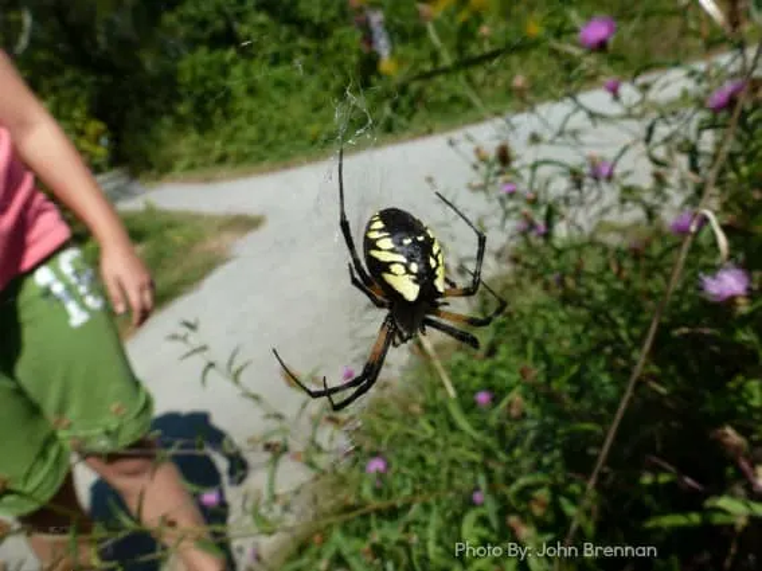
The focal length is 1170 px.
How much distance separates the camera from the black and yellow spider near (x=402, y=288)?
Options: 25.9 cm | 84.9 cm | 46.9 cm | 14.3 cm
25.9 cm
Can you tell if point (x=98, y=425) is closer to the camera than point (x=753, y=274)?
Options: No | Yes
No
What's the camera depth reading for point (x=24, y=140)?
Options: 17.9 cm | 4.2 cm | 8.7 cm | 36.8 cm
36.8 cm
